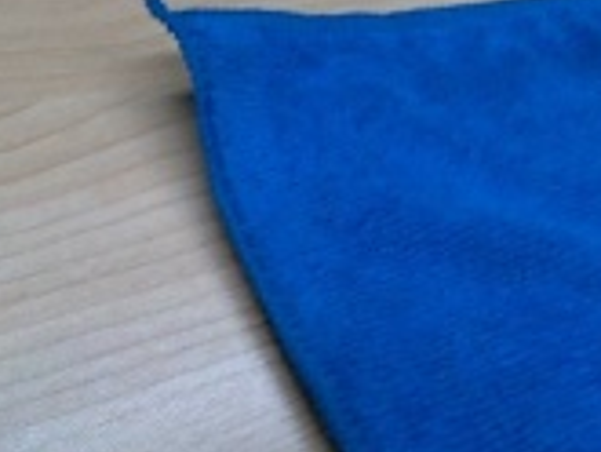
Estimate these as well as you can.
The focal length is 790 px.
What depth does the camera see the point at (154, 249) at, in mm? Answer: Around 159 millimetres
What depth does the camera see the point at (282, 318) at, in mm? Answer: Around 153 millimetres
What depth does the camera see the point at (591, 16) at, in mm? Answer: Around 247 millimetres
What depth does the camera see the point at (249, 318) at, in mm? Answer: Around 154 millimetres
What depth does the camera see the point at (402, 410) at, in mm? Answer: Around 147 millimetres
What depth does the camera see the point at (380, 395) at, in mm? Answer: Around 147 millimetres
